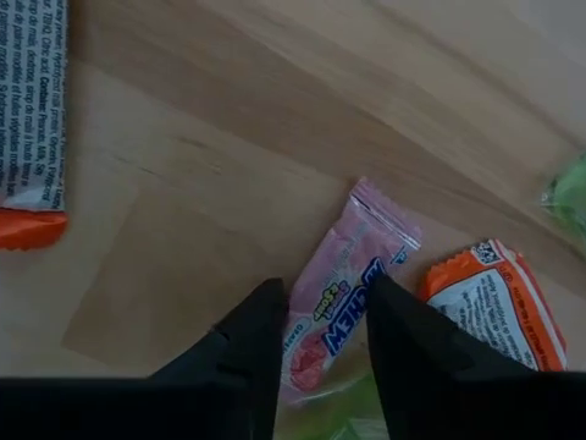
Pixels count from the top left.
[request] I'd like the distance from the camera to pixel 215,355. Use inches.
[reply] I'd say 2.5 in.
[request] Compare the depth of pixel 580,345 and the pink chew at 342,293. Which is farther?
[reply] Looks like pixel 580,345.
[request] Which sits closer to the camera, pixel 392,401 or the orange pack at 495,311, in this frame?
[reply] Going with pixel 392,401.
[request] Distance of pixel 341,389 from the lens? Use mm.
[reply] About 117 mm from the camera.
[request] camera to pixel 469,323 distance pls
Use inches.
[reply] Pixel 469,323 sits about 4.4 in away.
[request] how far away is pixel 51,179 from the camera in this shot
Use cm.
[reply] I'd say 9.0 cm.
